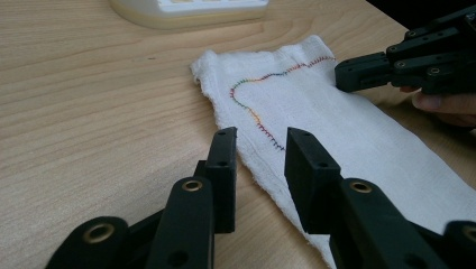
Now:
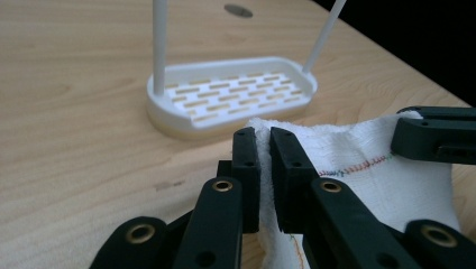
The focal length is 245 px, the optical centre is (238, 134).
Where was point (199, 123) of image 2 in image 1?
[166, 8]
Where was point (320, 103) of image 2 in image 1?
[277, 12]
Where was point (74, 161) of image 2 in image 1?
[41, 35]
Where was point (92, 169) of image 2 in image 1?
[63, 43]
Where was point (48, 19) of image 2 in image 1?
out of view
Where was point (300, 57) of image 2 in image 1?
out of view
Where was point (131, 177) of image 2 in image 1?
[105, 51]
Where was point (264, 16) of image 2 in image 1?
out of view
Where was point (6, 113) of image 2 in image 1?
out of view
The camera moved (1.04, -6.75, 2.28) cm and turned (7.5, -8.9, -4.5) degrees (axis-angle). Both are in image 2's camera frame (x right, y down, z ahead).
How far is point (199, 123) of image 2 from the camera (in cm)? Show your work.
In image 1: (166, 8)
Lens distortion: small
Corrected for the turn = (166, 8) rotated by (-7.5, 8.9, 4.5) degrees = (217, 46)
Shift in y = 46 - 123 = -77 px
Pixels from centre = 46 - 134 = -88 px
Depth = (focal length × move down - pixels from centre × move ahead) / shift = (245 × (-6.75) - (-88) × 2.28) / (-77) = (-1653.75 - (-200.64)) / (-77) = -1453.11 / (-77) = 18.9 cm
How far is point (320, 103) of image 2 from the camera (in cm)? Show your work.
In image 1: (277, 12)
Lens distortion: small
Corrected for the turn = (277, 12) rotated by (-7.5, 8.9, 4.5) degrees = (322, 51)
Shift in y = 51 - 103 = -52 px
Pixels from centre = 51 - 134 = -83 px
Depth = (focal length × move down - pixels from centre × move ahead) / shift = (245 × (-6.75) - (-83) × 2.28) / (-52) = (-1653.75 - (-189.24)) / (-52) = -1464.51 / (-52) = 28.2 cm
